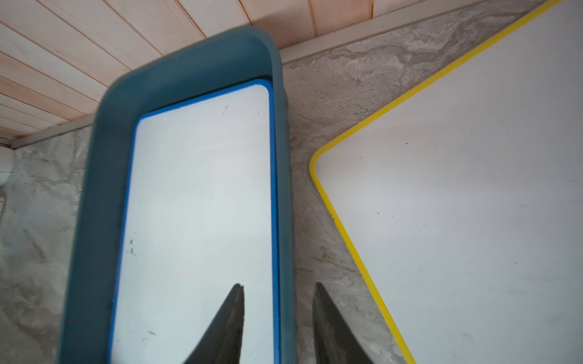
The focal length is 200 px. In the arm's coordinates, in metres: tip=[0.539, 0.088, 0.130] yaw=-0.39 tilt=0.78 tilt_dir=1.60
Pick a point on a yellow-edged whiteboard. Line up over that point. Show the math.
Yellow-edged whiteboard: at (457, 205)
Where the gripper would land: (324, 262)
Gap right in the picture ~ 0.109 m
Gap up in the picture ~ 0.047 m
Picture right, in the arm's axes = (cos(yaw), sin(yaw)) = (cos(-0.39), sin(-0.39)) = (0.925, -0.380)
Picture up, in the arm's axes = (-sin(yaw), cos(yaw)) = (0.380, 0.925)
Move = gap right * picture right + gap up * picture up = 0.109 * (0.925, -0.380) + 0.047 * (0.380, 0.925) = (0.119, 0.002) m
New position = tip + move = (0.539, 0.088) + (0.119, 0.002) = (0.658, 0.090) m
Length of the move = sqrt(0.119**2 + 0.002**2) = 0.119 m
Lined up before the move (within 0.02 m)? 0.119 >= 0.02, so no
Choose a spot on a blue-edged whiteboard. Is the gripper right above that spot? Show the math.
Blue-edged whiteboard: at (202, 205)
Where the gripper would land: (324, 262)
Gap right in the picture ~ -0.101 m
Gap up in the picture ~ 0.049 m
Picture right, in the arm's axes = (cos(yaw), sin(yaw)) = (cos(-0.39), sin(-0.39)) = (0.925, -0.380)
Picture up, in the arm's axes = (-sin(yaw), cos(yaw)) = (0.380, 0.925)
Move = gap right * picture right + gap up * picture up = -0.101 * (0.925, -0.380) + 0.049 * (0.380, 0.925) = (-0.075, 0.084) m
New position = tip + move = (0.539, 0.088) + (-0.075, 0.084) = (0.464, 0.172) m
Length of the move = sqrt((-0.075)**2 + 0.084**2) = 0.113 m
Lined up (within 0.02 m)? 0.113 >= 0.02, so no
